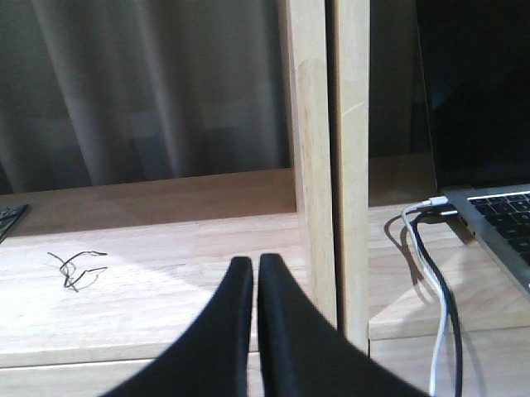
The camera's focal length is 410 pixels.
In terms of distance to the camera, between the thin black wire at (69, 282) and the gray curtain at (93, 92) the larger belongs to the gray curtain.
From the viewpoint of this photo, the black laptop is 44 centimetres away.
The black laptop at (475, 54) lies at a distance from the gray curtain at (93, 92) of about 50 centimetres.
